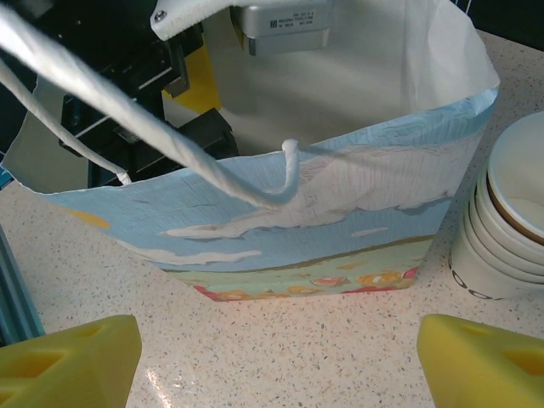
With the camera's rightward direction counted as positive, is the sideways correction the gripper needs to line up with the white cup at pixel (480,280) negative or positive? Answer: positive
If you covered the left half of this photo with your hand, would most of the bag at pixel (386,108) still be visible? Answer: yes
